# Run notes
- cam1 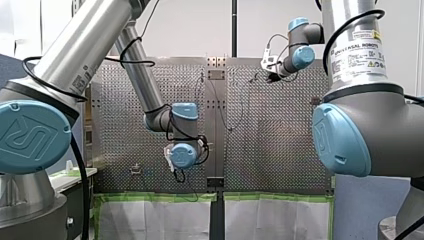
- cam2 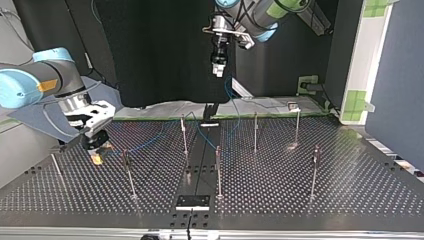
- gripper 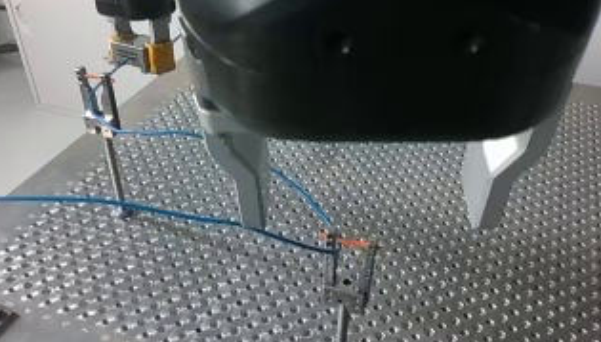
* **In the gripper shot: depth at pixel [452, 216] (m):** 0.6
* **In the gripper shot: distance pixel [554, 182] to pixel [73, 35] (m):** 1.6
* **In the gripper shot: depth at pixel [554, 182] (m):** 0.7
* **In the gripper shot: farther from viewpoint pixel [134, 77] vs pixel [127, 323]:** pixel [134, 77]
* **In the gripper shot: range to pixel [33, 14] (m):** 1.9
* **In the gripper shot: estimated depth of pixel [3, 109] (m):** 2.1
